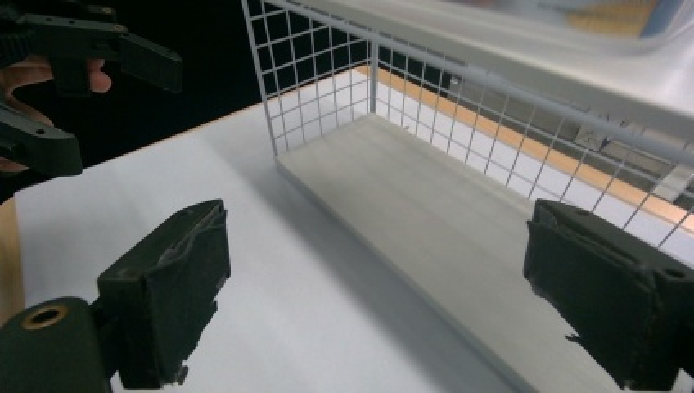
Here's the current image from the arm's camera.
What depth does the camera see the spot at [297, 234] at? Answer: 0.350 meters
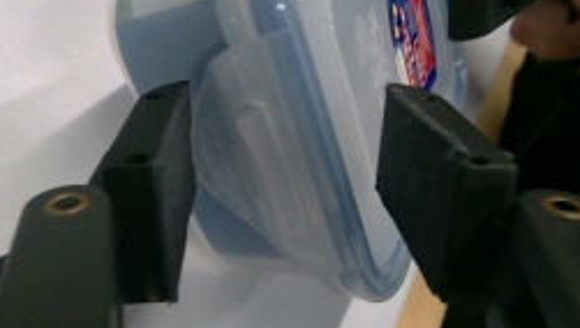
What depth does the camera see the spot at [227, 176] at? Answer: 0.125 meters
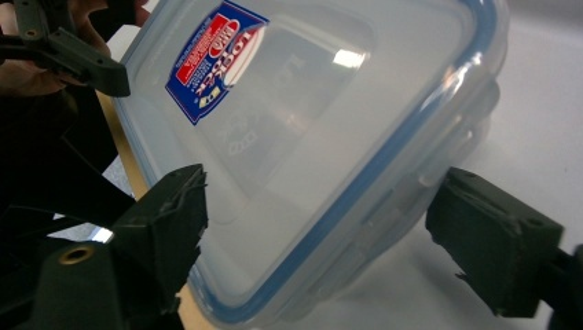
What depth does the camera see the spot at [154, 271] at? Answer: 0.065 meters
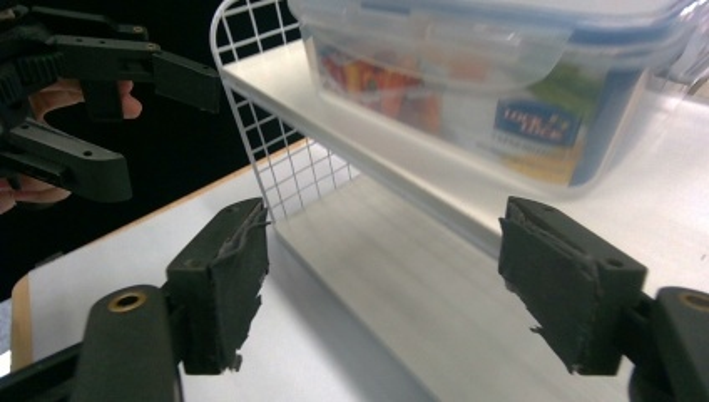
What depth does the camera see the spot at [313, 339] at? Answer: 0.334 meters
